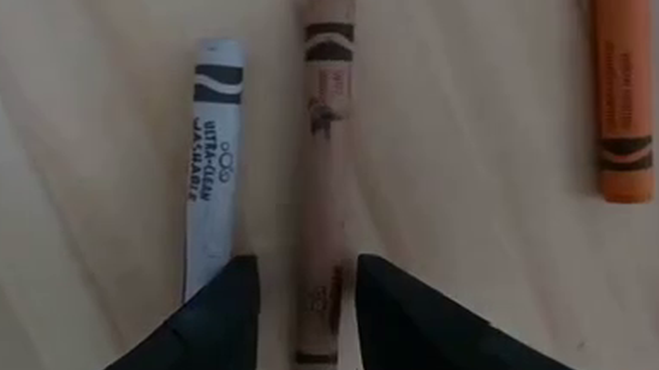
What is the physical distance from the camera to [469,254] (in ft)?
0.355

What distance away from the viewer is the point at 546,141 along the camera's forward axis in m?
0.108

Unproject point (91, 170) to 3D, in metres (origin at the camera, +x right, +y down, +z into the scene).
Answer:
(-0.040, -0.002, 0.090)

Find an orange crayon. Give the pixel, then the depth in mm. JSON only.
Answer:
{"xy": [620, 38], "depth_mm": 105}

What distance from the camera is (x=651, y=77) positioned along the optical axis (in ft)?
0.356

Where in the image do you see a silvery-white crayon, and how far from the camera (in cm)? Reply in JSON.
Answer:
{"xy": [211, 158], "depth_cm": 9.0}

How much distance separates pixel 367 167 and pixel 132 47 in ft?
0.149

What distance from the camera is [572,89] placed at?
0.108 meters

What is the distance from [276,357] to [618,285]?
2.70 inches

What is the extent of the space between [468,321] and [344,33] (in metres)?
0.049

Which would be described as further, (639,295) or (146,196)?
(639,295)

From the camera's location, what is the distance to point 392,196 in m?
0.103

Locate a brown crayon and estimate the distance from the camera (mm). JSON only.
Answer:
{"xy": [326, 184], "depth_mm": 96}

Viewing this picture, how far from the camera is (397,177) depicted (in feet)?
0.337

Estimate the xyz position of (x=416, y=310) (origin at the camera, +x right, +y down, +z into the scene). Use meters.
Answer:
(0.012, 0.018, 0.082)

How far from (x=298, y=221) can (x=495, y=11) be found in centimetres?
5.1

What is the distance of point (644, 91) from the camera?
107mm

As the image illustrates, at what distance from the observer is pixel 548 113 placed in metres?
0.108

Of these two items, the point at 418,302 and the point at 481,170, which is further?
the point at 481,170
